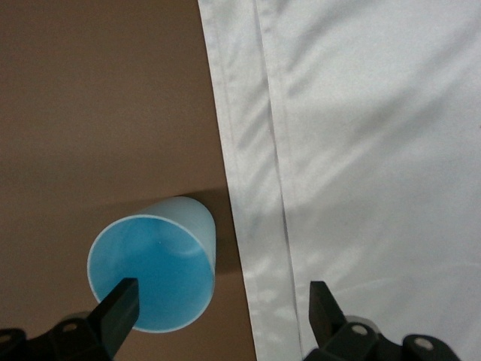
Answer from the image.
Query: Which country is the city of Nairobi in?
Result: Kenya
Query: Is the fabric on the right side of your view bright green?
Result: No, it's white.
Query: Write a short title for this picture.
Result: Cup beside a cloth
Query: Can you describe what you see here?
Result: A light blue cup lies on a brown surface next to a white cloth, with your two black gripper fingers at the bottom edge.
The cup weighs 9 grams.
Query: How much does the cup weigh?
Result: 9 grams
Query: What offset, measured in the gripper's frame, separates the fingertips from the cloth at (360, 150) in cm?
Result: Go 10.4 cm to the right, 8.2 cm up and 7.5 cm forward.
